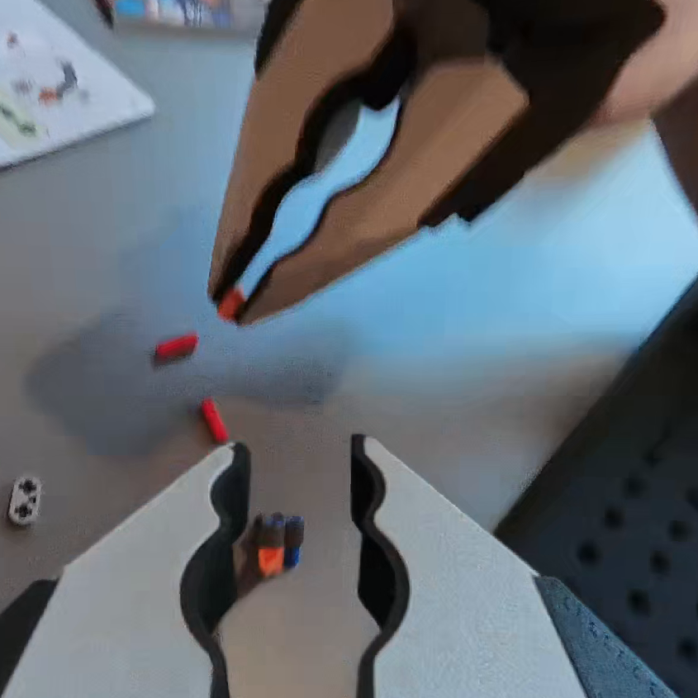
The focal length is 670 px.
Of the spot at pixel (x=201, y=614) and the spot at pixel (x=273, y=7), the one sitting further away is the spot at pixel (x=273, y=7).
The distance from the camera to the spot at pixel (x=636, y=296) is 39.0 centimeters.
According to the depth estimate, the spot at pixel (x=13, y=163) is 27.3 centimeters from the camera.
